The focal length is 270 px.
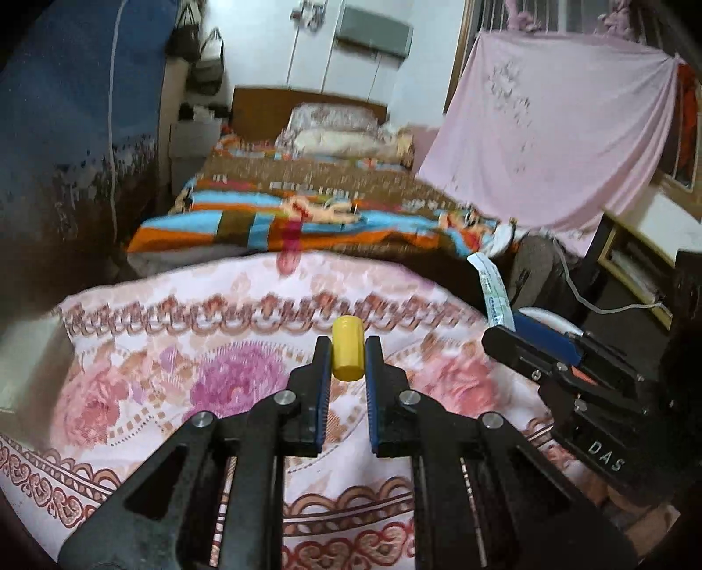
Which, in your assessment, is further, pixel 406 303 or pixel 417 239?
pixel 417 239

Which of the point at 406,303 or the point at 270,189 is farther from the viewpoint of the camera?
the point at 270,189

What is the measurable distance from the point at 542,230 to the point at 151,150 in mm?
1994

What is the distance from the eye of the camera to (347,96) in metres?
2.105

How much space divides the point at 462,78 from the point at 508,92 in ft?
1.455

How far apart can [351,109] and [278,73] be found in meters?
0.790

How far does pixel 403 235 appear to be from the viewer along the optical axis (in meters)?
0.689

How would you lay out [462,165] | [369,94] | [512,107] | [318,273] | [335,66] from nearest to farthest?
[318,273]
[512,107]
[462,165]
[335,66]
[369,94]

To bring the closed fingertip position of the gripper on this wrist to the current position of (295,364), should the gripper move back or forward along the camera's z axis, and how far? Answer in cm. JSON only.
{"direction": "forward", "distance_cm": 5.7}

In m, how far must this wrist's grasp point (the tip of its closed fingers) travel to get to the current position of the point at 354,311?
0.106

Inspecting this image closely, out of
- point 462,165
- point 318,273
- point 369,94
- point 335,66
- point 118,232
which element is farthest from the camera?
point 369,94

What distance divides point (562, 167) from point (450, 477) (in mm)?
1360

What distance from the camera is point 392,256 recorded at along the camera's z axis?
666 mm

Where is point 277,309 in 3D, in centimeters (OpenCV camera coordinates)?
(-5.7, 2.5, 21.8)

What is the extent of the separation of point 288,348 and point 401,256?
52.6cm

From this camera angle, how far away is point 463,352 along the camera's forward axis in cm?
22.3

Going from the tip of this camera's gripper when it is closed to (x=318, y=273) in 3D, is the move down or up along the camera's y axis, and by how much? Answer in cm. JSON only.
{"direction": "up", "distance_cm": 4.1}

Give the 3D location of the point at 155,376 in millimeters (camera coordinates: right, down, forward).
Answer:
(-137, 70, 149)

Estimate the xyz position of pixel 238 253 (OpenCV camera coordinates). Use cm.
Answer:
(-21.9, -5.3, 52.0)

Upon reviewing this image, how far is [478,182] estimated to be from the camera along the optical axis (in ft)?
4.406

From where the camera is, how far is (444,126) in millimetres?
1538

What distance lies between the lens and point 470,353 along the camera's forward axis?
222mm

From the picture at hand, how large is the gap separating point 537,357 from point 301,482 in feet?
0.461

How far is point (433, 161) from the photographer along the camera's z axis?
1.659 metres

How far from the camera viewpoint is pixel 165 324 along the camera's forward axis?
0.613 ft

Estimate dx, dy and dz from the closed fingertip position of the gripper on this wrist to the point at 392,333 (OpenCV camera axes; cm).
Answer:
(4.0, 1.1, 9.5)

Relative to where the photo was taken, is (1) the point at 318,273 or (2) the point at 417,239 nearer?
(1) the point at 318,273
